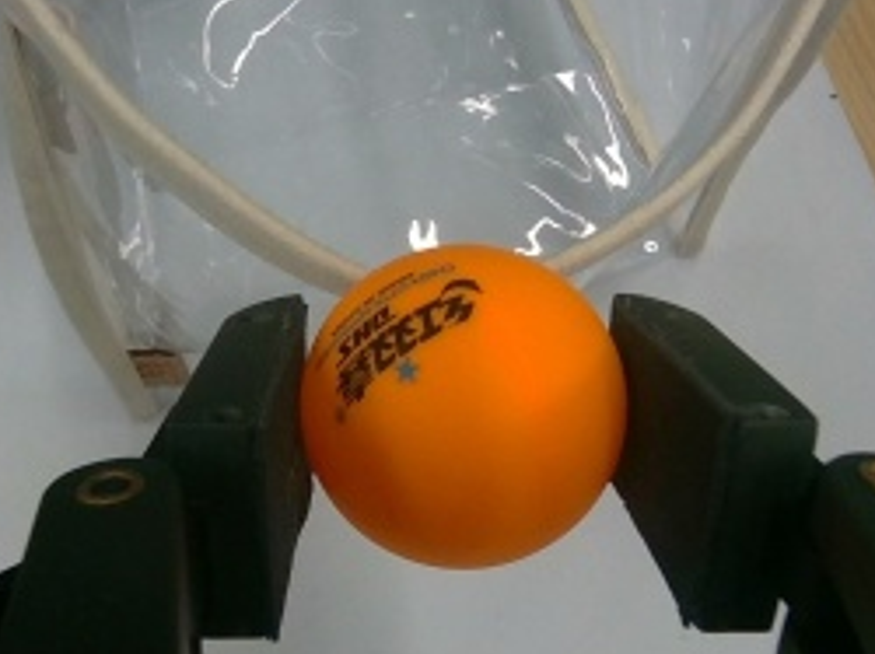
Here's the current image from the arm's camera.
Operator: Q: distance between the small orange ball at [463, 396] and the small tag at [162, 365]?
A. 429 mm
B. 206 mm
Robot: B
Operator: To pick up the small orange ball, how wide is it across?
A. 28 mm
B. 40 mm
C. 19 mm
D. 59 mm
Robot: B
Operator: Is the small tag nearer the camera than the small orange ball, or is it the reverse?
A. the small orange ball
B. the small tag
Robot: A
